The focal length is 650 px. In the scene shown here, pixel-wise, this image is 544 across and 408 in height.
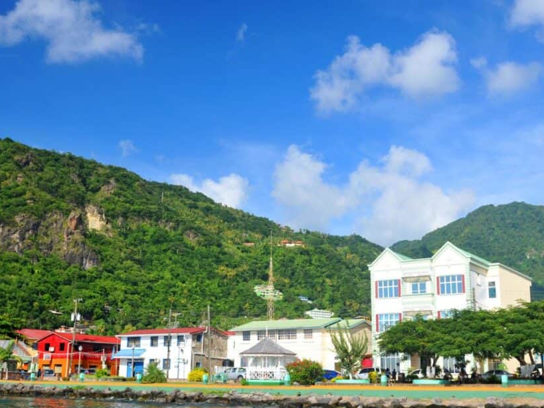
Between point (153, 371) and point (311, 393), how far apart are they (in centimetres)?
1916

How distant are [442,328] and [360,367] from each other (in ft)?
39.4

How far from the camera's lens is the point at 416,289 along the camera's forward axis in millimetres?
59422

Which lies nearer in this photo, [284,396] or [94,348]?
[284,396]

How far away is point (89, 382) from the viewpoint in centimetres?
5747

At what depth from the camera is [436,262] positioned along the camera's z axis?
193 ft

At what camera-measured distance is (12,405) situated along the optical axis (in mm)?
43506

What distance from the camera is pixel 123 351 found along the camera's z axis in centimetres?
6848

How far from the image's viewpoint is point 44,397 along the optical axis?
2097 inches

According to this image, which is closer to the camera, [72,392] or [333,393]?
[333,393]

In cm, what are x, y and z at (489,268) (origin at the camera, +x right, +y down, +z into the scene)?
(2031, 605, 6063)

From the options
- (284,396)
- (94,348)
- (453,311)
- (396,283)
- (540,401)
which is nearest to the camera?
(540,401)

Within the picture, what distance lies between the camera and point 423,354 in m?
47.9

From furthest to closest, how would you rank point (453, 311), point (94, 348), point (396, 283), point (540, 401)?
point (94, 348) → point (396, 283) → point (453, 311) → point (540, 401)

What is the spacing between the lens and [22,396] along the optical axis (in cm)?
5449

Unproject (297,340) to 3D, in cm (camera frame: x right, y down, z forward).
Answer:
(252, 1366, 6460)

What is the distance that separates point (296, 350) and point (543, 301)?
86.5 ft

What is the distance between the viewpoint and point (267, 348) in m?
54.7

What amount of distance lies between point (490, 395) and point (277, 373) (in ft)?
67.0

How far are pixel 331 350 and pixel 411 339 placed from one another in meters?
15.8

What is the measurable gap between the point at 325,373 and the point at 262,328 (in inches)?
445

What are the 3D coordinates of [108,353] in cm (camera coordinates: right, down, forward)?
(-1925, 1758, 7566)

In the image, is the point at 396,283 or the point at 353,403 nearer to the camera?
the point at 353,403
